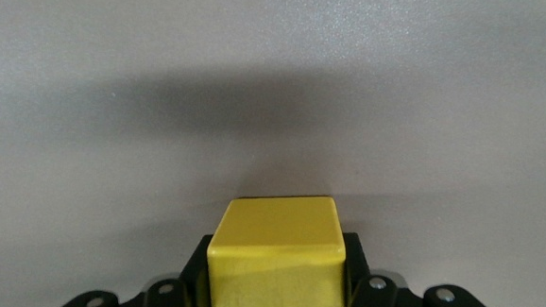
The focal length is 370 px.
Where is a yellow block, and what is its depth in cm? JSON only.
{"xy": [276, 249], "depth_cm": 12.7}
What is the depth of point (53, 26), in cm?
15.3
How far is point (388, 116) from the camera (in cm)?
16.3
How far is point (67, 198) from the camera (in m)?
0.165
